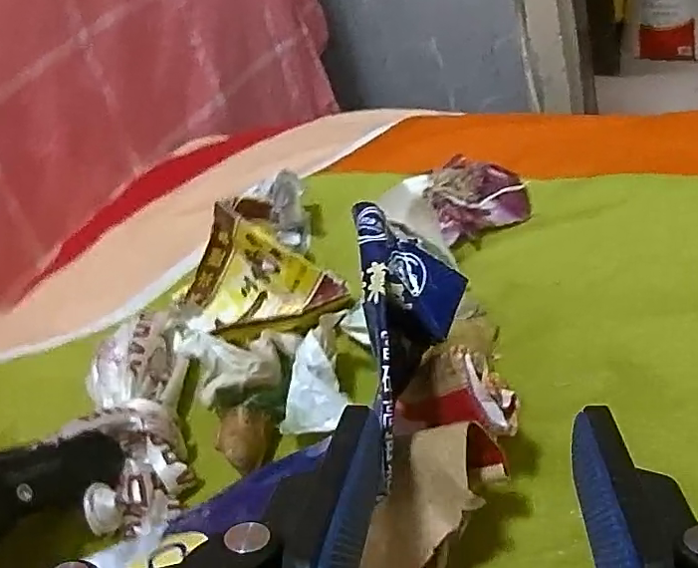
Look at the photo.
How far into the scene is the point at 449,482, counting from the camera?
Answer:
It's roughly 10.7 cm from the lens.
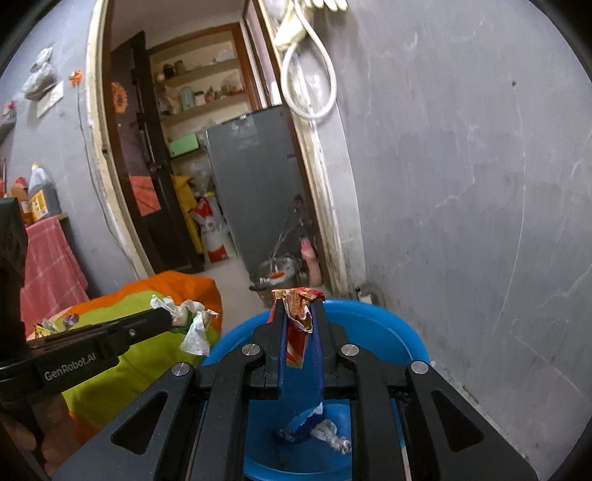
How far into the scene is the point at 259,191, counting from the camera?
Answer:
It's roughly 107.0 cm from the lens.
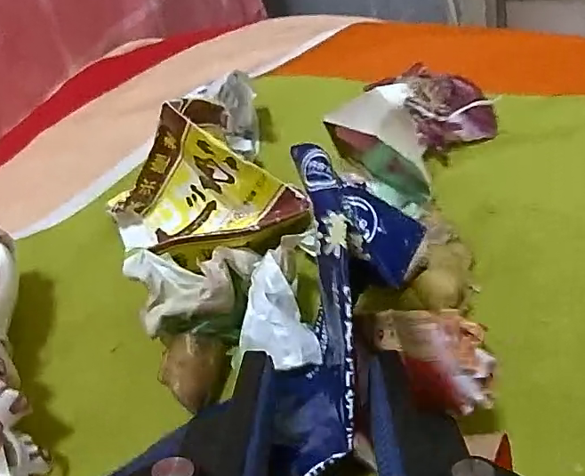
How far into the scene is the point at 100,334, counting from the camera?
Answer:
It's roughly 16.7 cm from the lens.
